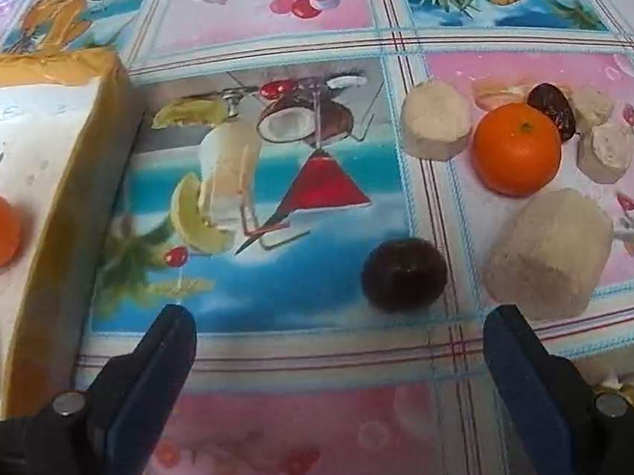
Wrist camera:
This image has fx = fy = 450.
[request] Excluding the object nearer the left edge of the view, which one remains, the beige chunk seen at (548, 259) or the dark fruit seen at (404, 272)?
[reply] the beige chunk
[request] If this photo were flipped top-to-bottom, which side of the dark fruit seen at (404, 272) would the beige chunk seen at (548, 259) be on: left or right?
[reply] right
